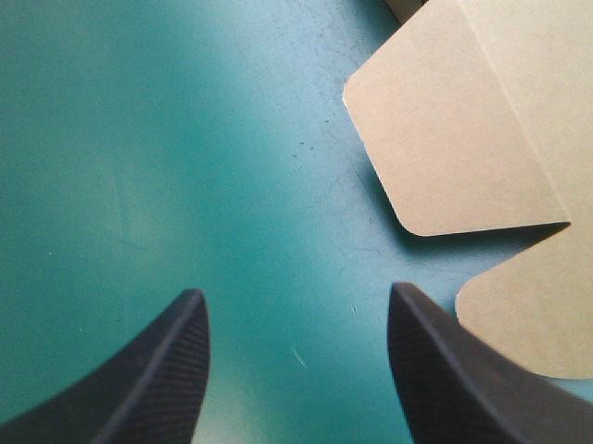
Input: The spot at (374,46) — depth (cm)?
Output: approx. 41.9 centimeters
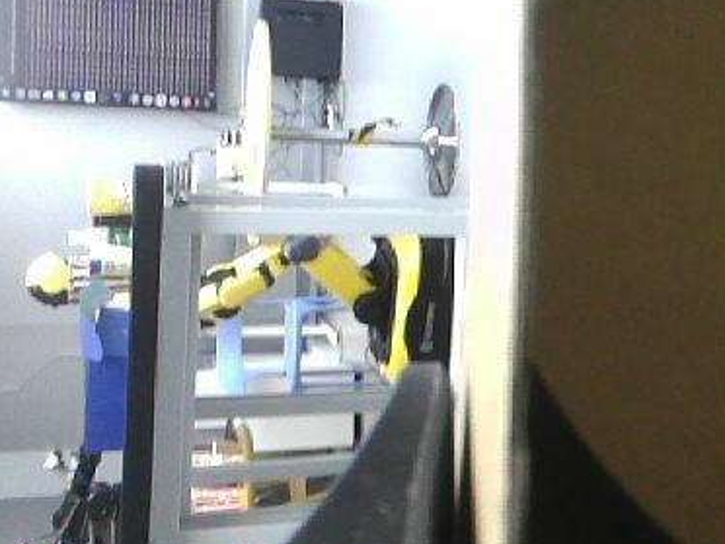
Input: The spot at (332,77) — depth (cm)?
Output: approx. 578.4 centimeters
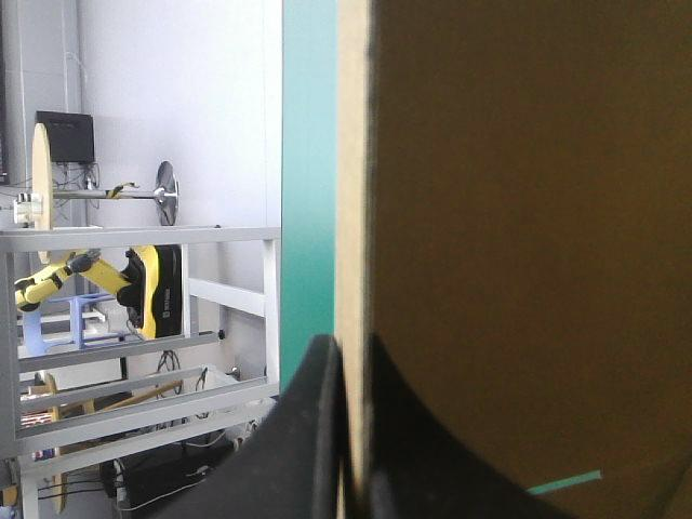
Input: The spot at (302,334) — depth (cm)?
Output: approx. 52.4 centimeters
